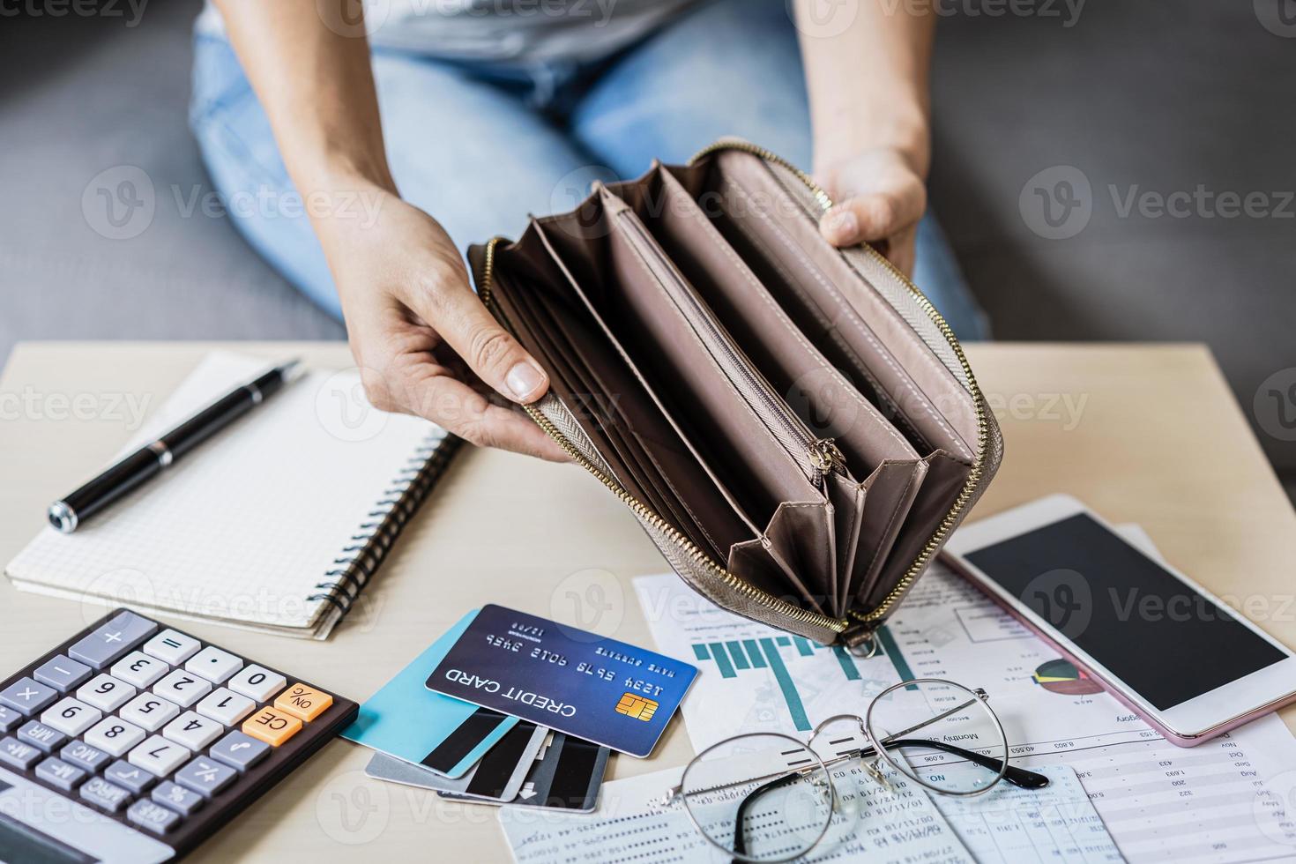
Query: If you measured straight from the black pen at (163, 451) to the teal card at (429, 718) with a ruler, what would you get?
Result: 193 mm
Query: How much distance separates the camera from the open empty wallet at (749, 389)?
Result: 482 mm
Query: Distance of the gray calculator key at (113, 640) relative to the blue credit card at (565, 679)?
Result: 162 mm
Query: Given the gray calculator key at (113, 640) and the black pen at (163, 451), return the one closer to the camera.
Result: the gray calculator key
Query: how far away is the blue credit card at (565, 679) from the camera in this shot
Result: 492 mm
